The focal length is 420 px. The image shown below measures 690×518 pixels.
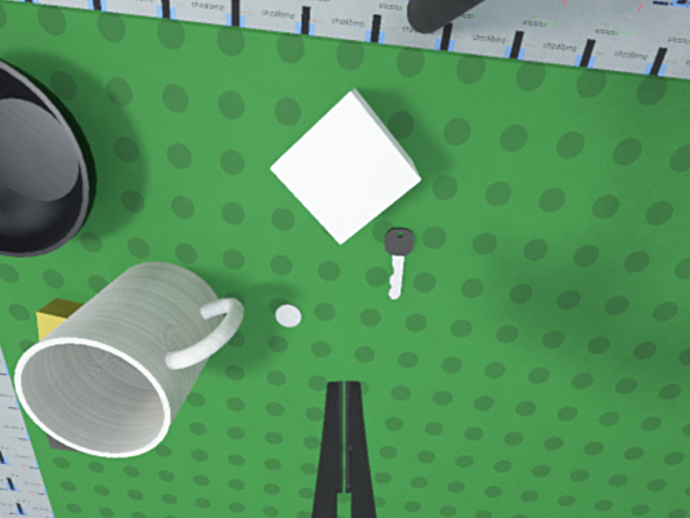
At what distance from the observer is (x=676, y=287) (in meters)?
0.283

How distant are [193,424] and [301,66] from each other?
11.90 inches

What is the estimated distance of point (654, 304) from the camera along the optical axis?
0.947 feet

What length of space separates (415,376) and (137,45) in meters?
0.289

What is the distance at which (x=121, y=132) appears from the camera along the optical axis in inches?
10.31

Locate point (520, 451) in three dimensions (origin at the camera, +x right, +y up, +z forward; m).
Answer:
(0.151, -0.166, 0.352)

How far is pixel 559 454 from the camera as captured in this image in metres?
0.351

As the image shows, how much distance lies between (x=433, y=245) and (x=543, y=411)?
0.175 m

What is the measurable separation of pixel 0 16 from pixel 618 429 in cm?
51.1

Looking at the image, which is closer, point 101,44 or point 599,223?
point 101,44

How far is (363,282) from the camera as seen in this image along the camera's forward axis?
0.295 meters

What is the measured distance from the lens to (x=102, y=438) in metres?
0.252

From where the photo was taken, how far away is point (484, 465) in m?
0.361

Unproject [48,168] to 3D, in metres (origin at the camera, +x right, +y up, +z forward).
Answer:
(-0.191, 0.058, 0.270)

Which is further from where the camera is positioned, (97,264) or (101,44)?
(97,264)

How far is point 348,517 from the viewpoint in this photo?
0.400 metres

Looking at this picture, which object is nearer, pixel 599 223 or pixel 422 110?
pixel 422 110
